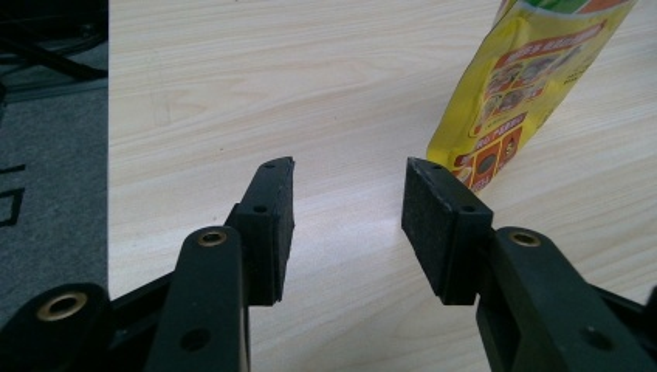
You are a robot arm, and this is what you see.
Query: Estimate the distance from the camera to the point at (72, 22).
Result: 131 cm.
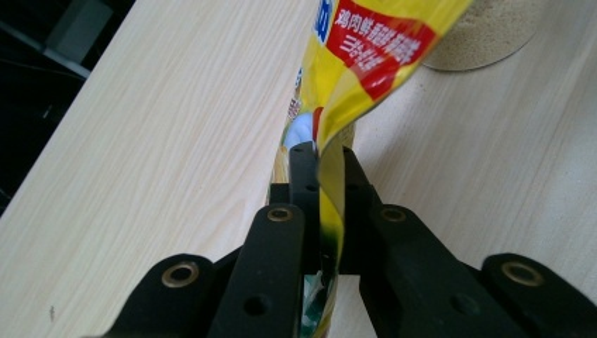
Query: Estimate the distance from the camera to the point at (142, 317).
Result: 5 cm.
